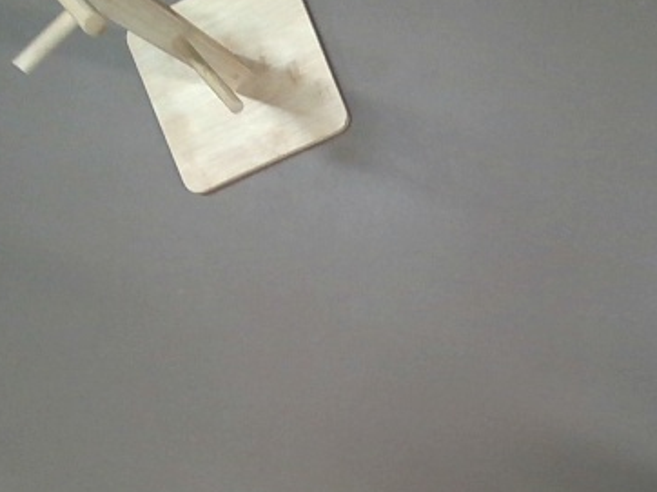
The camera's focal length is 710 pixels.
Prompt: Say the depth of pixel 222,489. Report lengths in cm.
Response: 65.5 cm

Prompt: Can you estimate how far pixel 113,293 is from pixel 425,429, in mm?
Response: 318 mm

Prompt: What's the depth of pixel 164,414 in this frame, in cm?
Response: 67.0 cm

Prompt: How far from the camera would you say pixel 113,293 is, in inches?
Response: 26.9 in

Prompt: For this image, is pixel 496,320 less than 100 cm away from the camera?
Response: yes

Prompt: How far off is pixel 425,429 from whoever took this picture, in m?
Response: 0.609 m

